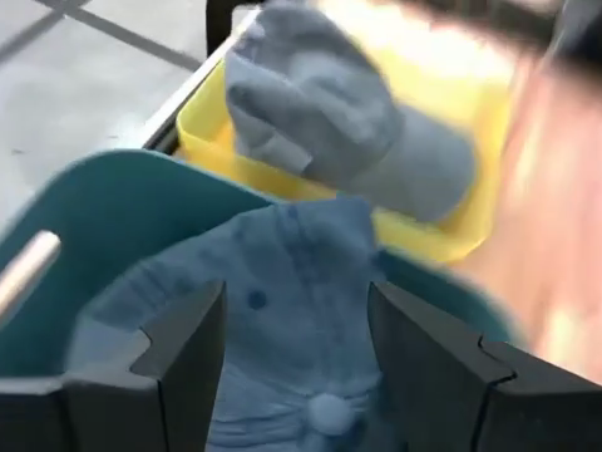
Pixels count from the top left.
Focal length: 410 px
Q: the camera and pixel (x=524, y=109) less than 0.3 m apart? (yes/no)
A: no
Q: the camera and pixel (x=524, y=249) less than 0.56 m apart? (yes/no)
A: yes
Q: the camera and pixel (x=153, y=43) less than 2 m apart? (yes/no)
A: yes
Q: the camera and pixel (x=233, y=392) less than 0.089 m apart? (yes/no)
A: no
Q: the camera and pixel (x=92, y=30) less than 3.2 m apart? (yes/no)
A: yes
Q: the camera and pixel (x=141, y=52) less than 1.3 m apart? (yes/no)
A: no
Q: What depth would a depth sensor at the camera report for pixel (x=47, y=209)? Roughly is fine.
A: 0.21 m
Q: how far apart pixel (x=153, y=43) and pixel (x=233, y=392)
Roughly is fine.
A: 1.85 m
